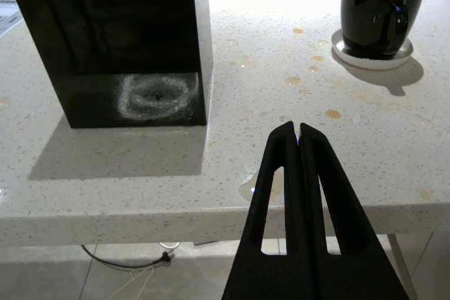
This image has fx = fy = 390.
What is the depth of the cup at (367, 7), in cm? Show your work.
Actual size ≈ 8.6 cm
Edges: (340, 4), (416, 14)
Apparent size = sqrt((416 - 340)^2 + (14 - 4)^2) = 77 px
Depth = focal length * actual size / apparent size = 390 * 8.6 / 77 = 43.6 cm
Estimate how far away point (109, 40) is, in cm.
31.7
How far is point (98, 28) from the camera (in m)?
0.309
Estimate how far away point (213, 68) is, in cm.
47.0
